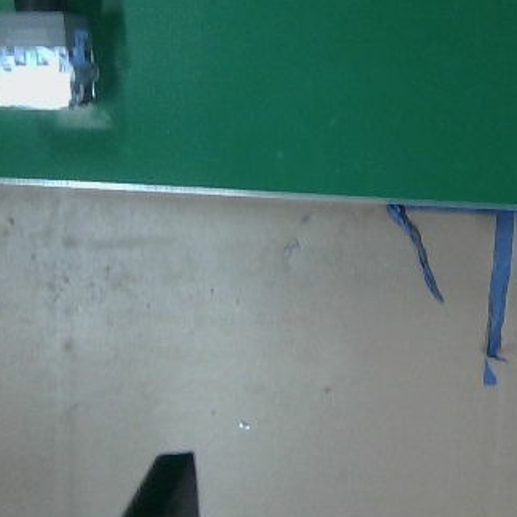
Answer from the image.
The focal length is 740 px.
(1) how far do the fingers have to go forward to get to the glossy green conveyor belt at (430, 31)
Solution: 18.6 centimetres
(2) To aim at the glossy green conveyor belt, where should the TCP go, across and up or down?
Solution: 1.7 centimetres to the right and 11.3 centimetres up
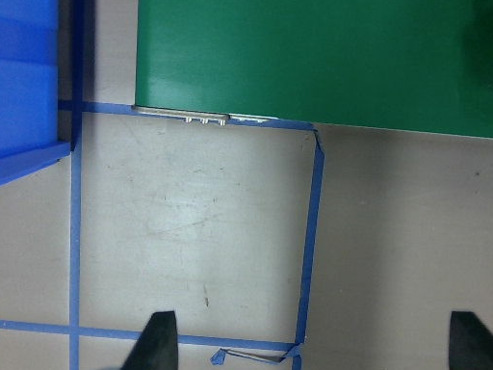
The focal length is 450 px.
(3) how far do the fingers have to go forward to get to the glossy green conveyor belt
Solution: 21.8 centimetres
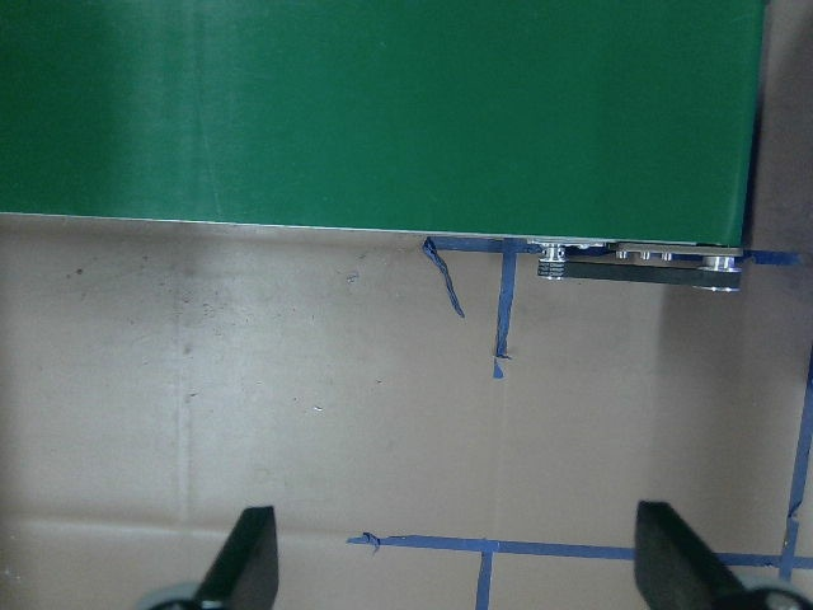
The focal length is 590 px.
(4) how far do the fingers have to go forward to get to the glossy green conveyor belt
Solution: 22.3 centimetres
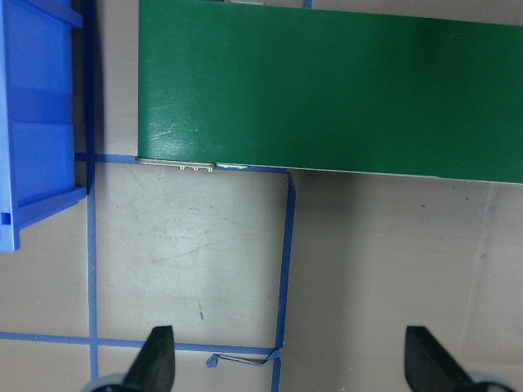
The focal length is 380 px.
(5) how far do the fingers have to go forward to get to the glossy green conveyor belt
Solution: 22.6 centimetres
